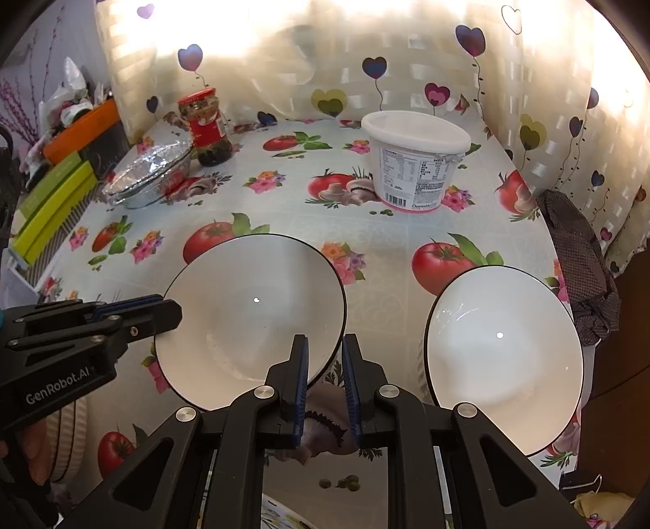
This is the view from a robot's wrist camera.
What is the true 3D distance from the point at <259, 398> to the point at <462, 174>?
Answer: 367 millimeters
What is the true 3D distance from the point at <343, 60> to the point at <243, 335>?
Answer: 466 millimeters
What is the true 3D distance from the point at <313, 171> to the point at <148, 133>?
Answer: 441 millimeters
